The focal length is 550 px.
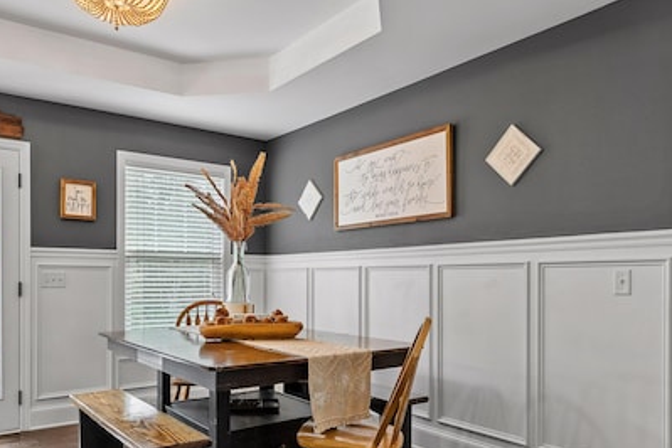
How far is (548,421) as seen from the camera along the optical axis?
2.86 meters

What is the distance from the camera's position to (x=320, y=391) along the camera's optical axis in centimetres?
218

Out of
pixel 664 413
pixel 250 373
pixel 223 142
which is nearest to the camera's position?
pixel 250 373

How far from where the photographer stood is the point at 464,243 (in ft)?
11.1

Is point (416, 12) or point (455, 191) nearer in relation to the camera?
point (416, 12)

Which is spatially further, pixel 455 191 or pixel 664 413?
pixel 455 191

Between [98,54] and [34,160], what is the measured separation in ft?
3.24

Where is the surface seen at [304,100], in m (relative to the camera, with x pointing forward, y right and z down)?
(4.16, -0.24, -0.91)

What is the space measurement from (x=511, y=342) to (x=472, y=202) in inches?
34.3

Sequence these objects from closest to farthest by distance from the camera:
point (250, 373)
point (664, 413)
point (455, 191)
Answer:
point (250, 373)
point (664, 413)
point (455, 191)

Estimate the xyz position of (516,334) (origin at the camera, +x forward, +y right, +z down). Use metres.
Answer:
(3.05, 1.00, 0.62)

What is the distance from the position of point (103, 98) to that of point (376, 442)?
322cm

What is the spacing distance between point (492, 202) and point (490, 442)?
1.39m

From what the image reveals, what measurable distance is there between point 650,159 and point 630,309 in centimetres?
69

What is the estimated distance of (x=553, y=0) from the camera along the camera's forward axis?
2823 millimetres

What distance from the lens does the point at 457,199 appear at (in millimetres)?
3497

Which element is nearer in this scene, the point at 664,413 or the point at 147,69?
the point at 664,413

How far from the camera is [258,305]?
204 inches

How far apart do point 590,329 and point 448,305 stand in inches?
34.5

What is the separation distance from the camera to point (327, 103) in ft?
14.0

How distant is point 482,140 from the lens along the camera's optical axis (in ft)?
11.1

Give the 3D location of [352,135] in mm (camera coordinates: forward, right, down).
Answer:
(4362, 124, -678)

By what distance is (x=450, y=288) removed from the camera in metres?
3.42
